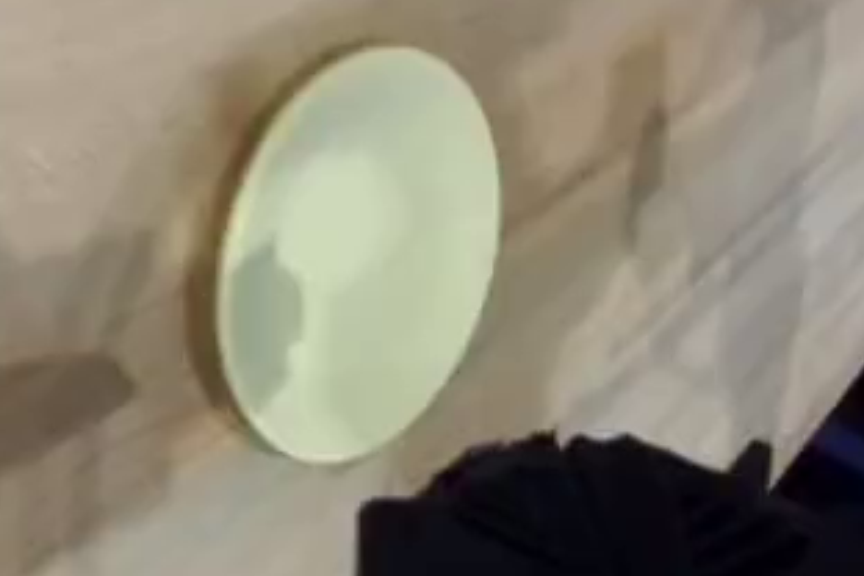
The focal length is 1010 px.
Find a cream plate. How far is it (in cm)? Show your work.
Location: (358, 247)
Endpoints: (303, 457), (414, 51)
Size in pixels = sqrt((414 - 303)^2 + (457 - 51)^2) = 421 px
Real size: about 11.2 cm
Depth = focal length * real size / size in pixels = 1010 * 11.2 / 421 = 26.9 cm
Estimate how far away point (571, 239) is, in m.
0.372
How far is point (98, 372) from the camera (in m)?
0.227
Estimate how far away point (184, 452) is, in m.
0.254
